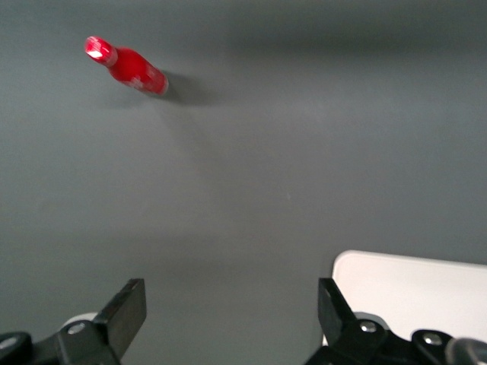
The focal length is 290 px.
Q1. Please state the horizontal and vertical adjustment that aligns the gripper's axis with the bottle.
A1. left by 161 millimetres; up by 184 millimetres

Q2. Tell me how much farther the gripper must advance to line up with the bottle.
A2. 283 millimetres

